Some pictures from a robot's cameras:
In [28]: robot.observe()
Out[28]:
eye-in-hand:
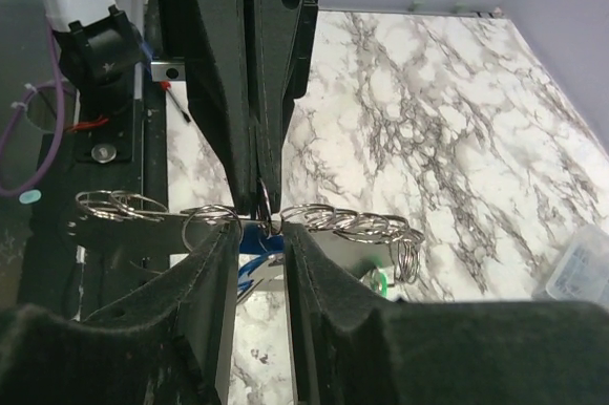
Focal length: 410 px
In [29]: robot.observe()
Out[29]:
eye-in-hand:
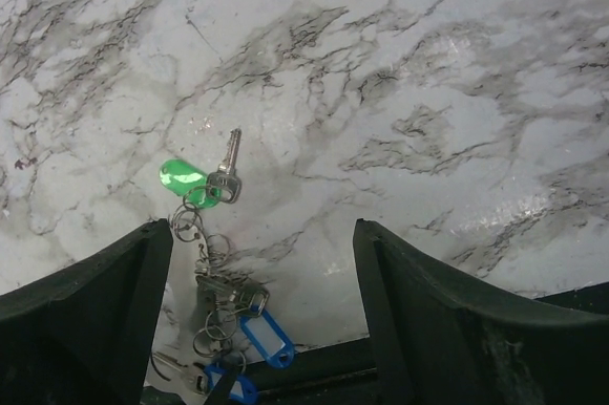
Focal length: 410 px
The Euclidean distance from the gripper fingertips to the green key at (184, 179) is 163 mm.
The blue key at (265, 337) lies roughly 173 mm from the fingertips.
